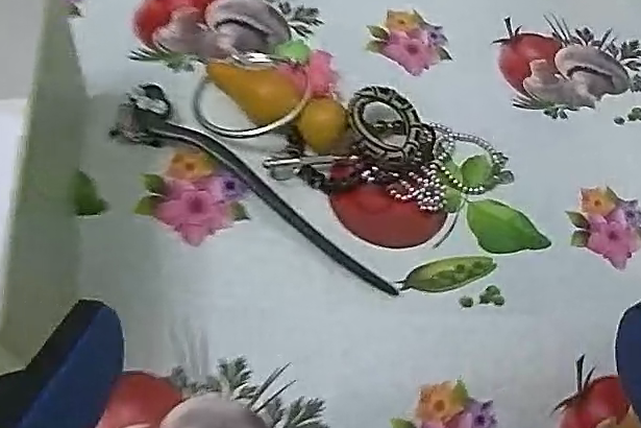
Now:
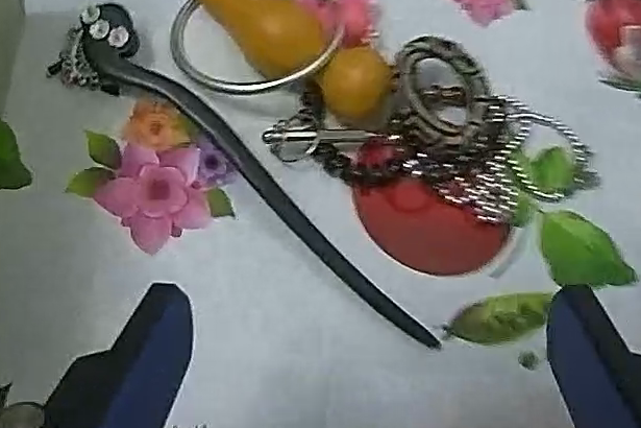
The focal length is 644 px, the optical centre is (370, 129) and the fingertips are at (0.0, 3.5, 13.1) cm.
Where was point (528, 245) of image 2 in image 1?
[460, 224]
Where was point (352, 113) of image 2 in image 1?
[323, 144]
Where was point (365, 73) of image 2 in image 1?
[328, 116]
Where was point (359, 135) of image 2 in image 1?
[329, 158]
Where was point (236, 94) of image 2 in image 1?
[241, 138]
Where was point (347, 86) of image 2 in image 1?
[317, 126]
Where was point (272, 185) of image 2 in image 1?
[273, 197]
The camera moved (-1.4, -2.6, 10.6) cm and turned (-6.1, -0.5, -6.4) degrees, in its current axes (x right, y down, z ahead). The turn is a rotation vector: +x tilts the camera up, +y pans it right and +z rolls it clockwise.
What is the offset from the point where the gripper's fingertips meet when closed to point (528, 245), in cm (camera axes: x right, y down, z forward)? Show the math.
In image 1: (460, 224)
Lens distortion: small
With the camera's turn undone = (460, 224) rotated by (6.1, 0.5, 6.4) degrees = (457, 165)
Parallax in y = 165 - 245 = -80 px
Pixels from centre = 165 - 129 = 36 px
Depth = (focal length · move down - pixels from centre · move ahead) / parallax = (644 · (-2.6) - 36 · 10.6) / (-80) = (-1674.4 - 381.6) / (-80) = -2056 / (-80) = 25.7 cm
Right of the camera ≈ 6.5 cm
Down from the camera ≈ 4.8 cm
From the fingertips = (right, down, depth) - fingertips = (6.5, 4.8, 25.7) - (0.0, 3.5, 13.1) = (6.5, 1.3, 12.6) cm
Would the fingertips close on that exact spot? no
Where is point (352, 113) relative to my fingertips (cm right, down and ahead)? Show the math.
In image 1: (323, 144)
Lens distortion: small
With the camera's turn undone = (323, 144) rotated by (6.1, 0.5, 6.4) degrees = (331, 70)
Parallax in y = 70 - 113 = -43 px
Pixels from centre = 70 - 129 = -59 px
Depth = (focal length · move down - pixels from centre · move ahead) / parallax = (644 · (-2.6) - (-59) · 10.6) / (-43) = (-1674.4 - (-625.4)) / (-43) = -1049 / (-43) = 24.4 cm
Right of the camera = (x - centre x) · depth / focal length = (352 - 370) · 24.4 / 644 = -0.7 cm
Down from the camera = (y - centre y) · depth / focal length = (113 - 129) · 24.4 / 644 = -0.6 cm
From the fingertips = (right, down, depth) - fingertips = (-0.7, -0.6, 24.4) - (0.0, 3.5, 13.1) = (-0.7, -4.1, 11.3) cm
Would the fingertips close on that exact spot? no
